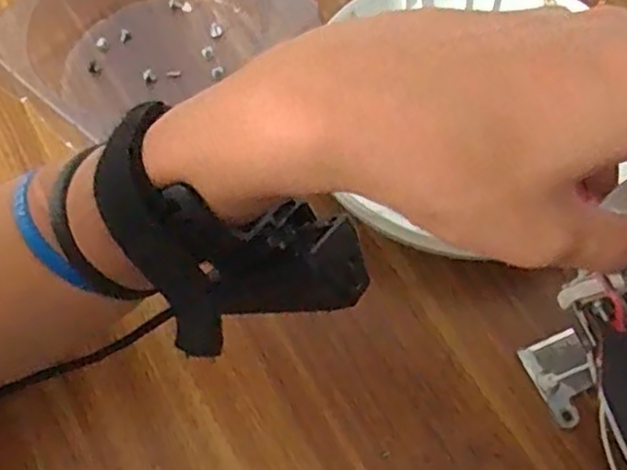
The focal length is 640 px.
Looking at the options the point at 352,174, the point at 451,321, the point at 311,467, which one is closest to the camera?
the point at 352,174

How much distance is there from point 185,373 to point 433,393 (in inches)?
5.19

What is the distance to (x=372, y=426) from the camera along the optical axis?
32.8cm

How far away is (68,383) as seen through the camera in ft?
1.115

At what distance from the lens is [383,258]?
0.365 meters

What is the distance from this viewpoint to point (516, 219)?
18.6 centimetres

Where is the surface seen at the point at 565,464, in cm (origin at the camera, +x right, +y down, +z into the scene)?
(12.4, 11.3, 31.3)

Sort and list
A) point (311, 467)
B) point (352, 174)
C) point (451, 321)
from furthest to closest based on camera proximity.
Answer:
point (451, 321)
point (311, 467)
point (352, 174)

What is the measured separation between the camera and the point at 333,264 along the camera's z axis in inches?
9.49

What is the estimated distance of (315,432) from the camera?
0.329 m

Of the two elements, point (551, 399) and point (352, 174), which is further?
point (551, 399)

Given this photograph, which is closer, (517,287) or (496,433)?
(496,433)

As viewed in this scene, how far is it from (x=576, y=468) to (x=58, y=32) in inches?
16.64

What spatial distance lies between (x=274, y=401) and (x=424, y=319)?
0.093 metres

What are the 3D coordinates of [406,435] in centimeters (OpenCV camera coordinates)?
(4.7, 10.2, 32.4)

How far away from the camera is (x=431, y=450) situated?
1.049 feet

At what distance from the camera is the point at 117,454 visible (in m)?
0.328

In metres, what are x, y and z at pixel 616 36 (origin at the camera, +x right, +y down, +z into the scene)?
(0.086, -0.056, 0.181)

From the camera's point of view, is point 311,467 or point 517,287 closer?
point 311,467

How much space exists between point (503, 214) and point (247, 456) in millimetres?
204

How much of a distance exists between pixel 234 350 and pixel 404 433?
0.324 ft

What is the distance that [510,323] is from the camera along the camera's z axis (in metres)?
0.352
